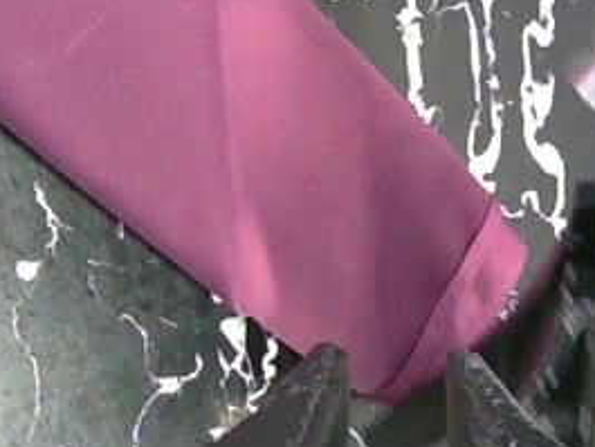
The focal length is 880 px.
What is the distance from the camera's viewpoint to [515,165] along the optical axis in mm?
371

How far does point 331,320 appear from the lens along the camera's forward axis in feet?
0.95

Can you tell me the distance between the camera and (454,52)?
0.34m

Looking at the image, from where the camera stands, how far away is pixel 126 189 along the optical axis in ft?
0.81

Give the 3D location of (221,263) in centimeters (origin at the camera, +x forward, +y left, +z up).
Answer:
(26.5, 2.2, -1.2)

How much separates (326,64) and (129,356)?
4.25 inches

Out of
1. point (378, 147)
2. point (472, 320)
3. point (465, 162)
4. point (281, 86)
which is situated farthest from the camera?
point (465, 162)

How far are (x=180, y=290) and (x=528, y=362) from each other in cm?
10.9

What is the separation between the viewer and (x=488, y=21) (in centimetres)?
35.1

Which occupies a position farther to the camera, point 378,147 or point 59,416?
point 378,147

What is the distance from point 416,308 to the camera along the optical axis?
30.3cm

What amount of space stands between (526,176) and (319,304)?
13.7 cm

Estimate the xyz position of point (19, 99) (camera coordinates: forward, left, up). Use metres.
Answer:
(0.227, 0.068, 0.030)

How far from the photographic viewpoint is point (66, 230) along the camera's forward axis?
0.25 metres

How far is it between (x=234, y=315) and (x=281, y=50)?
0.09 meters

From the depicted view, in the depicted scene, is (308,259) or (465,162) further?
(465,162)

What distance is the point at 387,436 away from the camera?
303 mm

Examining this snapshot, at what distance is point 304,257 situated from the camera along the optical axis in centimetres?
28.0

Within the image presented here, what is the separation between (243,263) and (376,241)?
0.05m

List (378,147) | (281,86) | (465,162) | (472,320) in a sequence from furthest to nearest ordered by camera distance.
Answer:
(465,162) → (472,320) → (378,147) → (281,86)

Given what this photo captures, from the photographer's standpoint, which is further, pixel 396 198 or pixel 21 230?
pixel 396 198

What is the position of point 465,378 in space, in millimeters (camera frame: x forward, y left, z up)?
(124, -24, -22)

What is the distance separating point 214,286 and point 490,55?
160 mm
